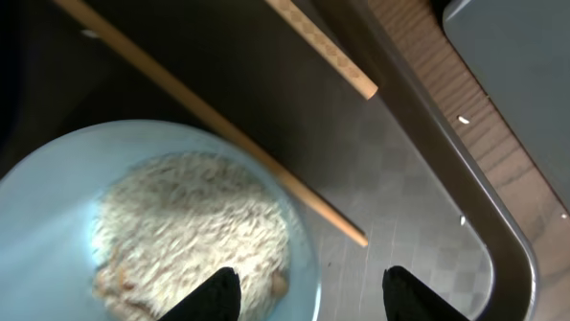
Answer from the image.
the small pale blue bowl at pixel [54, 186] alignment move from the gripper axis:
Left: 93 millimetres, up: 18 millimetres
camera range to the small pale blue bowl at pixel [54, 186]:
113 millimetres
